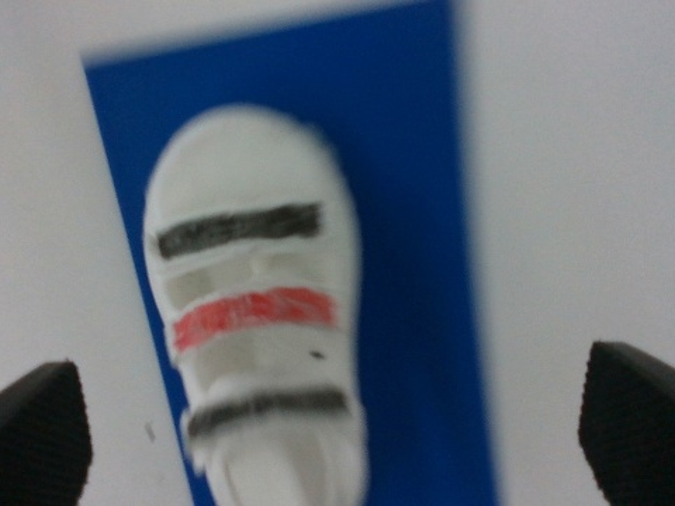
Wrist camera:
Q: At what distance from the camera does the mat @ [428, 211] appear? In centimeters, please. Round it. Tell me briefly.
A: In camera coordinates, the mat @ [428, 211] has a depth of 21 centimetres.
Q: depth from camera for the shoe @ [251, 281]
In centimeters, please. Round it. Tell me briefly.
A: Seen from the camera, the shoe @ [251, 281] lies at a depth of 19 centimetres.
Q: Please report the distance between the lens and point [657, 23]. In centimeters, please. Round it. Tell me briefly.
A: Point [657, 23] is at a depth of 20 centimetres.
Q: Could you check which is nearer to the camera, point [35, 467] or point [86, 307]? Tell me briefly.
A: Of point [35, 467] and point [86, 307], the shallower in depth is point [35, 467].
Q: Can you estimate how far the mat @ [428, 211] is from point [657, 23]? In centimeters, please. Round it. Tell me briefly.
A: The distance separating point [657, 23] and the mat @ [428, 211] is roughly 9 centimetres.
